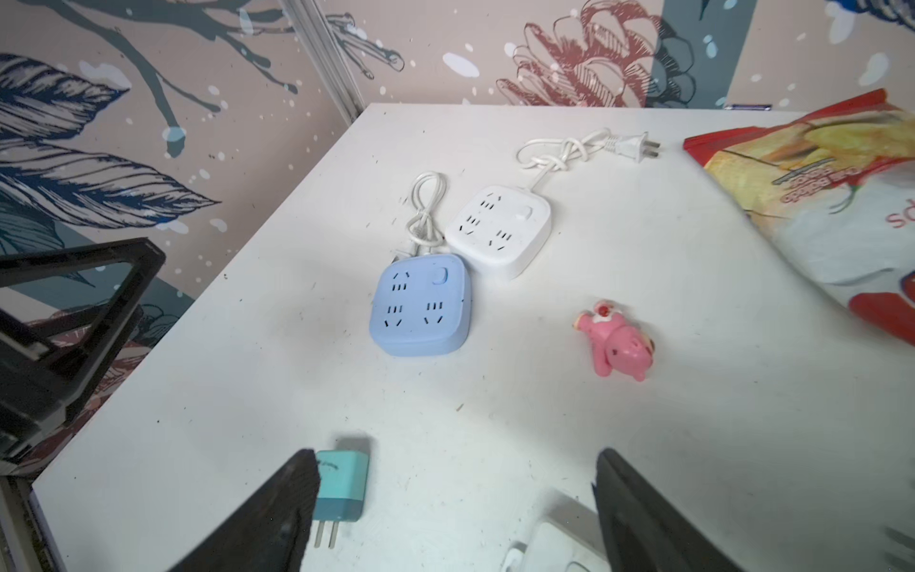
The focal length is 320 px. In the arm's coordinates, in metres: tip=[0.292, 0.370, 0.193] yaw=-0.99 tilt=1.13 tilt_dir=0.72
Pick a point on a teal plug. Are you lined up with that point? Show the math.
Teal plug: pixel (341, 465)
Where the gripper would land if lowered vertically: (526, 506)
Offset right in the picture ≈ -0.140 m
Offset up in the picture ≈ 0.027 m
Picture right, in the arm's axes = (cos(yaw), sin(yaw)) = (cos(-0.99), sin(-0.99)) = (0.549, -0.836)
Picture up, in the arm's axes = (-sin(yaw), cos(yaw)) = (0.836, 0.549)
Move = offset right · picture right + offset up · picture up = -0.140 · (0.549, -0.836) + 0.027 · (0.836, 0.549) = (-0.054, 0.132) m
Target = tip + move = (0.292, 0.370) + (-0.054, 0.132) = (0.238, 0.502) m
Distance to move = √((-0.054)² + 0.132²) = 0.143 m
Lined up (within 0.02 m)? 0.143 ≥ 0.02, so no
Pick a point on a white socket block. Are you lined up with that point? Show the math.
White socket block: pixel (497, 233)
Where the gripper would land if lowered vertically: (526, 506)
Offset right in the picture ≈ 0.005 m, ignoring height (the point only appears left of the landing spot because of the viewpoint)
Offset up in the picture ≈ 0.221 m
Picture right, in the arm's axes = (cos(yaw), sin(yaw)) = (cos(-0.99), sin(-0.99)) = (0.549, -0.836)
Picture up, in the arm's axes = (-sin(yaw), cos(yaw)) = (0.836, 0.549)
Move = offset right · picture right + offset up · picture up = 0.005 · (0.549, -0.836) + 0.221 · (0.836, 0.549) = (0.188, 0.117) m
Target = tip + move = (0.292, 0.370) + (0.188, 0.117) = (0.480, 0.487) m
Distance to move = √(0.188² + 0.117²) = 0.221 m
Lined up (within 0.02 m)? 0.221 ≥ 0.02, so no
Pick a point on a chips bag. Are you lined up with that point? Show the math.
Chips bag: pixel (818, 175)
Where the gripper would land if lowered vertically: (526, 506)
Offset right in the picture ≈ 0.260 m
Offset up in the picture ≈ 0.192 m
Picture right, in the arm's axes = (cos(yaw), sin(yaw)) = (cos(-0.99), sin(-0.99)) = (0.549, -0.836)
Picture up, in the arm's axes = (-sin(yaw), cos(yaw)) = (0.836, 0.549)
Move = offset right · picture right + offset up · picture up = 0.260 · (0.549, -0.836) + 0.192 · (0.836, 0.549) = (0.303, -0.112) m
Target = tip + move = (0.292, 0.370) + (0.303, -0.112) = (0.595, 0.258) m
Distance to move = √(0.303² + (-0.112)²) = 0.323 m
Lined up (within 0.02 m)? 0.323 ≥ 0.02, so no
